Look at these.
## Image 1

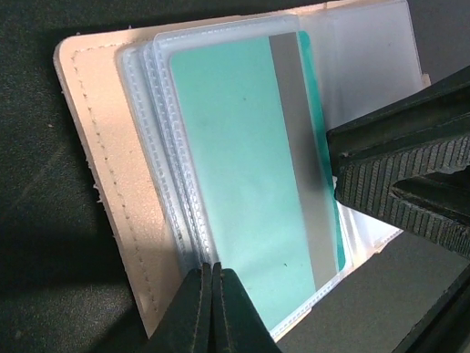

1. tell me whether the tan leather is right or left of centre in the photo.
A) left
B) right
A) left
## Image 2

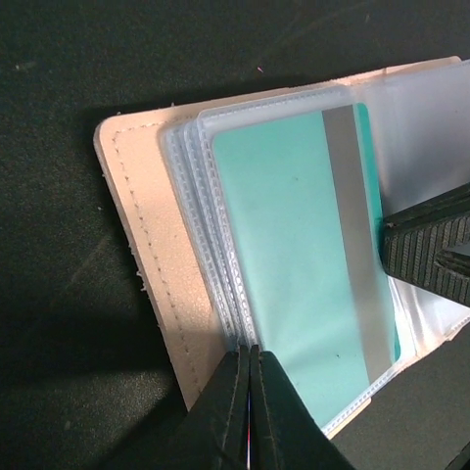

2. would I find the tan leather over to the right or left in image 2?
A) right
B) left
B) left
